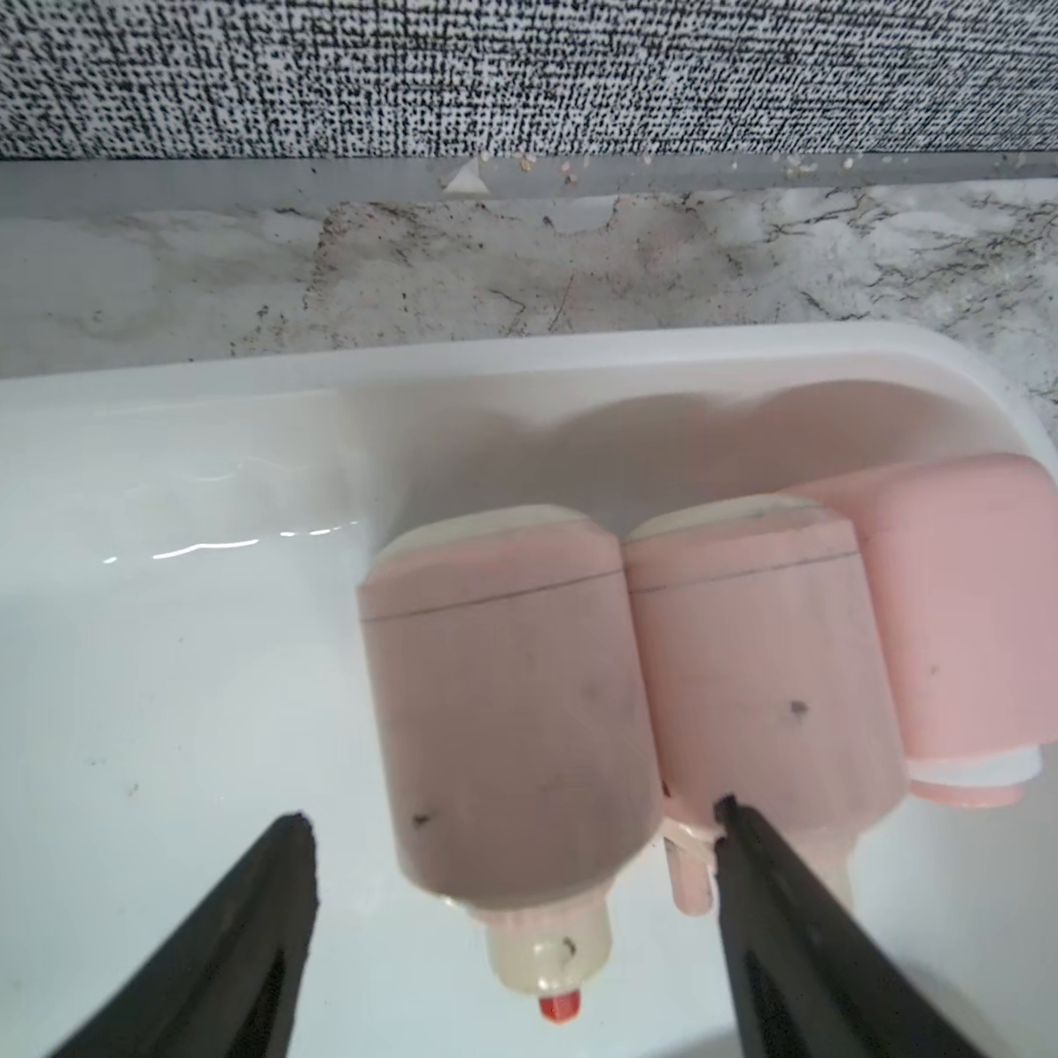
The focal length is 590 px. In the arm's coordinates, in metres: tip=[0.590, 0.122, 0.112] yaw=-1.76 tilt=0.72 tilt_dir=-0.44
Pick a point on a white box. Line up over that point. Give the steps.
White box: at (53, 386)
Where the gripper would land: (514, 850)
Gap right in the image: about -0.085 m
Gap up in the image: about 0.074 m
Image right, in the arm's axes = (cos(yaw), sin(yaw)) = (cos(-1.76), sin(-1.76)) = (-0.188, -0.982)
Image up, in the arm's axes = (-sin(yaw), cos(yaw)) = (0.982, -0.188)
Move = gap right * image right + gap up * image up = -0.085 * (-0.188, -0.982) + 0.074 * (0.982, -0.188) = (0.089, 0.070) m
Target = tip + move = (0.590, 0.122) + (0.089, 0.070) = (0.679, 0.192) m
Length of the move = sqrt(0.089^2 + 0.070^2) = 0.113 m
Lined up already (within 0.02 m)? 0.113 >= 0.02, so no
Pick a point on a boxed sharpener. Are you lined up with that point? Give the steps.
Boxed sharpener: at (514, 718)
Where the gripper would land: (514, 850)
Gap right in the image: about -0.001 m
Gap up in the image: about 0.020 m
Image right, in the arm's axes = (cos(yaw), sin(yaw)) = (cos(-1.76), sin(-1.76)) = (-0.188, -0.982)
Image up, in the arm's axes = (-sin(yaw), cos(yaw)) = (0.982, -0.188)
Move = gap right * image right + gap up * image up = -0.001 * (-0.188, -0.982) + 0.020 * (0.982, -0.188) = (0.020, -0.003) m
Target = tip + move = (0.590, 0.122) + (0.020, -0.003) = (0.610, 0.119) m
Length of the move = sqrt(0.020^2 + (-0.003)^2) = 0.02022 m
Lined up (within 0.02 m)? 0.02022 >= 0.02, so no
